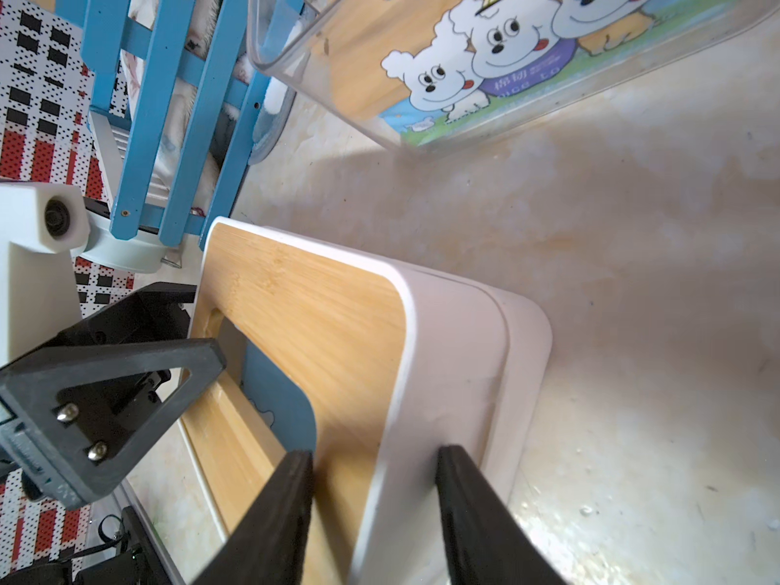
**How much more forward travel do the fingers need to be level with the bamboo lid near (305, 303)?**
3.6cm.

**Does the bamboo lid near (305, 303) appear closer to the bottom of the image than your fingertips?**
No.

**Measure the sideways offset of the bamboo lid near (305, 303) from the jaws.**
Left by 2.3cm.

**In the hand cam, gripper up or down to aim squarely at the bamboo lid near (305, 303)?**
Up.

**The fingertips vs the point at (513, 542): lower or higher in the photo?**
Higher.

